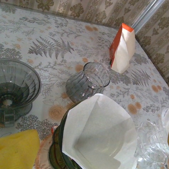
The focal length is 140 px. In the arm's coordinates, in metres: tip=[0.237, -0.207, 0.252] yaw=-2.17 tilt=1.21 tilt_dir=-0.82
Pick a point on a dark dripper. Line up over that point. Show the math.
Dark dripper: at (55, 151)
Going straight down, the gripper lands at: (68, 156)
Offset right in the image ≈ 0.003 m
Offset up in the image ≈ 0.022 m
Image right, in the arm's axes = (cos(yaw), sin(yaw)) = (cos(-2.17), sin(-2.17)) = (-0.564, -0.826)
Image up, in the arm's axes = (-sin(yaw), cos(yaw)) = (0.826, -0.564)
Move = offset right * image right + offset up * image up = 0.003 * (-0.564, -0.826) + 0.022 * (0.826, -0.564) = (0.016, -0.015) m
Goal = tip + move = (0.237, -0.207) + (0.016, -0.015) = (0.253, -0.222) m
Length of the move = sqrt(0.016^2 + (-0.015)^2) = 0.022 m
Lined up before moving (within 0.02 m)? 0.022 >= 0.02, so no
